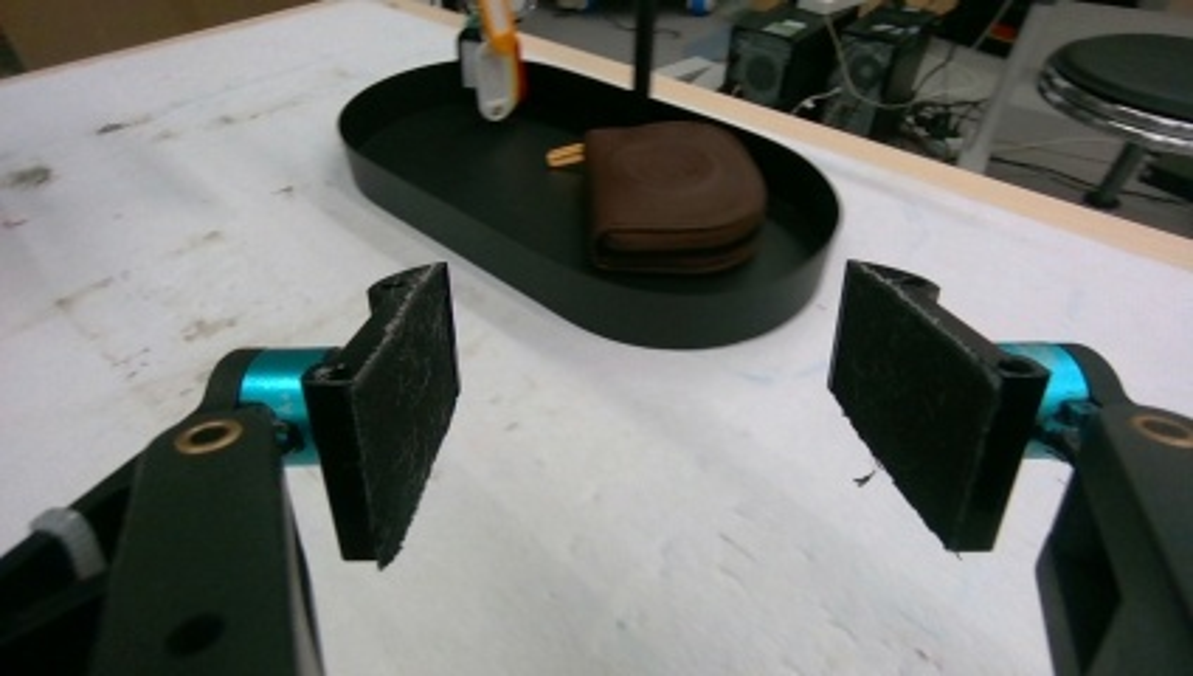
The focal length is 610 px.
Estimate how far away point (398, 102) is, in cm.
40.1
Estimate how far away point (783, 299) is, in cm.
24.9
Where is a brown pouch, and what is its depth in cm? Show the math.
Position in the image: (676, 190)
Edges: (592, 197), (763, 197)
Size in pixels = 763 - 592 = 171 px
Physical size ≈ 8.0 cm
Depth = focal length * physical size / size in pixels = 610 * 8.0 / 171 = 28.5 cm
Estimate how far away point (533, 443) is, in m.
0.220
